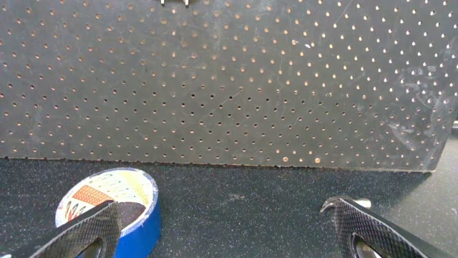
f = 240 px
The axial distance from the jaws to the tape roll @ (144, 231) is 7.0 centimeters.
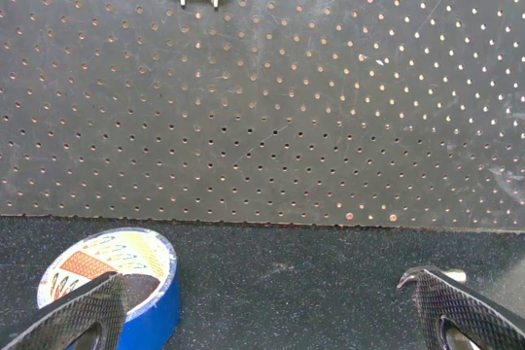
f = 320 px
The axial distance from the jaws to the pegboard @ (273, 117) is 23.1 centimeters.
